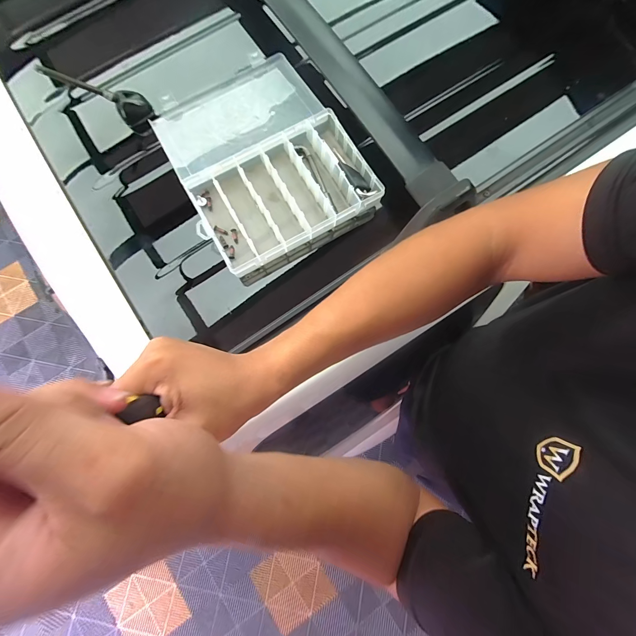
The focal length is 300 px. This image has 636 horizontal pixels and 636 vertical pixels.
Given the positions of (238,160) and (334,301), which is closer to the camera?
(334,301)

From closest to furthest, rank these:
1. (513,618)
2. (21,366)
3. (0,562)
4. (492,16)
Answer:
(0,562) < (513,618) < (492,16) < (21,366)

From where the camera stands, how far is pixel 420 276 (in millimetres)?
252

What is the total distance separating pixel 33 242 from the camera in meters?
0.522

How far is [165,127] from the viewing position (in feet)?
1.737

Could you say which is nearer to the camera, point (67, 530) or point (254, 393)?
point (67, 530)

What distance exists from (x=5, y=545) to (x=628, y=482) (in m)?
0.261

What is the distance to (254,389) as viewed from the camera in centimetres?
23.4

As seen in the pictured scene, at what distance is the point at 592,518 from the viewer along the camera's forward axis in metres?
0.156

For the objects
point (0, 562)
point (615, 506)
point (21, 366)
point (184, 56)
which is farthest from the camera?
point (21, 366)

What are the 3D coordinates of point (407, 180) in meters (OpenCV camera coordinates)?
(0.139, -0.215, 0.466)

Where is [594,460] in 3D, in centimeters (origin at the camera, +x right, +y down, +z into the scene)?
(15.4, 8.0, 16.8)

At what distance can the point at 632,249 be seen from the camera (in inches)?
7.56

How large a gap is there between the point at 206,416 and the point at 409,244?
0.217 meters

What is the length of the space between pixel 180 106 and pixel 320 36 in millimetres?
279

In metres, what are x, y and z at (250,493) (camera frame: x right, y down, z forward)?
(-0.037, 0.096, 0.163)

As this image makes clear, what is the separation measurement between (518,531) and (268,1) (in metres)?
0.796

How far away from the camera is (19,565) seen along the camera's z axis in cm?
9.0

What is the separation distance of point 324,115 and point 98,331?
53.0cm

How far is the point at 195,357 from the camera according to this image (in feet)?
0.724

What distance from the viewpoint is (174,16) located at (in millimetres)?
834

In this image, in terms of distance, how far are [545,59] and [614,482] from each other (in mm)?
747
